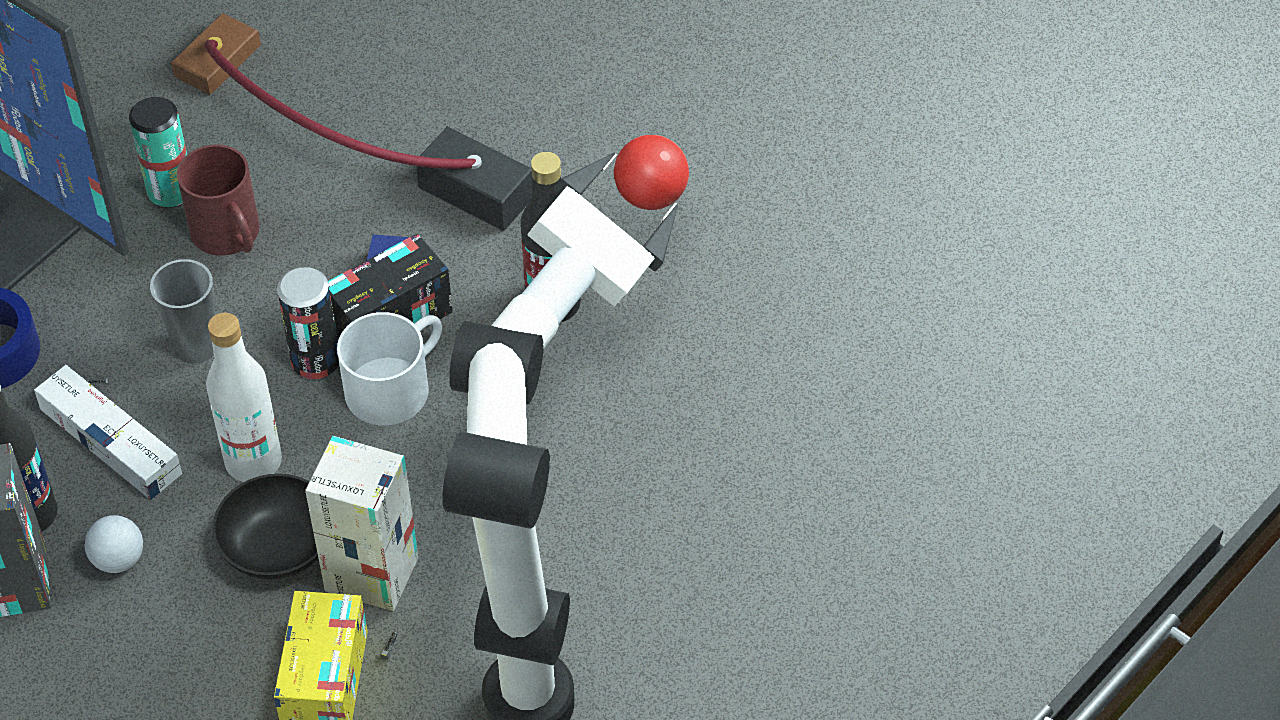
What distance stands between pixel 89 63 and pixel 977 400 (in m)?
1.121

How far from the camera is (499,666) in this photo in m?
2.470

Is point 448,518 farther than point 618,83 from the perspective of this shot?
No

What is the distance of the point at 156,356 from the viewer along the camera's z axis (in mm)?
2803

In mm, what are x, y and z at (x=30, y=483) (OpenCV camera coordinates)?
(-610, 124, 2604)

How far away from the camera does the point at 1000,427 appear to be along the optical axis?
2741 millimetres

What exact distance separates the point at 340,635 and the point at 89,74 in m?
0.881

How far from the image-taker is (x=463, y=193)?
2.894 metres

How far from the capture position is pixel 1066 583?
2625 mm

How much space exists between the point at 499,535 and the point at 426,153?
80.7cm

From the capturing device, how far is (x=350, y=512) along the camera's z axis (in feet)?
8.141

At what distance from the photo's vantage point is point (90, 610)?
8.573 ft

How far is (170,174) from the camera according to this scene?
288.0 centimetres

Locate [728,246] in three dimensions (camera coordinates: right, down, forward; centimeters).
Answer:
(9.8, -12.6, 288.9)

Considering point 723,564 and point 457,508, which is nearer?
point 457,508

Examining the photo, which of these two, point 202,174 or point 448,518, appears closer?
point 448,518

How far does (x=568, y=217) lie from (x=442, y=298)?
11.60 inches
